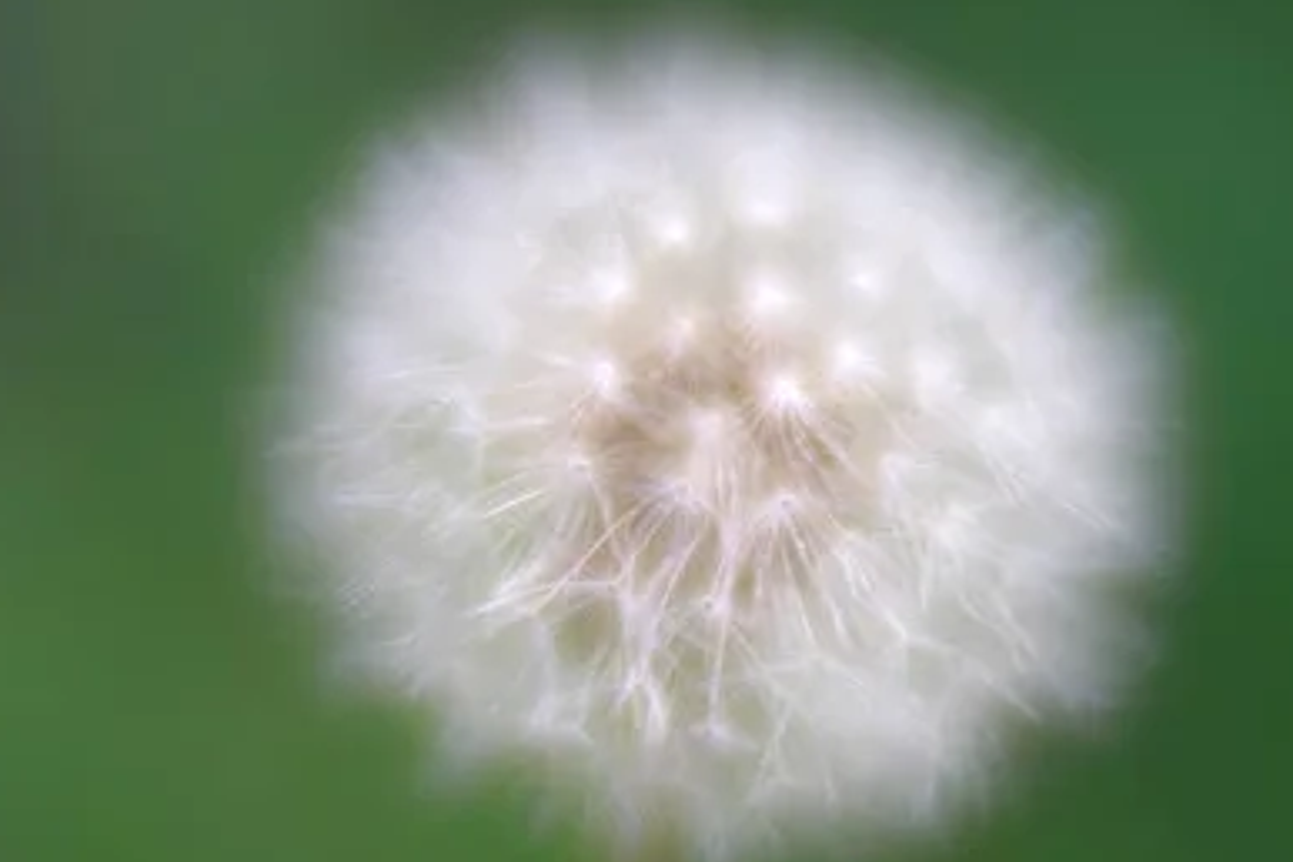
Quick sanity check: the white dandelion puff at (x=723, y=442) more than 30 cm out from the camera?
no
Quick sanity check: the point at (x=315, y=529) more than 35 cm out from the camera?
no
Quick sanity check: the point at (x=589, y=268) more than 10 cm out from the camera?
yes
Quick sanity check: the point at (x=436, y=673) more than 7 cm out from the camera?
yes
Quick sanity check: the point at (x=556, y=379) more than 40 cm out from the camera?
no
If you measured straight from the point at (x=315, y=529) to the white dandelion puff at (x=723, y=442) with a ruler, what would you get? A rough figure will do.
2 cm
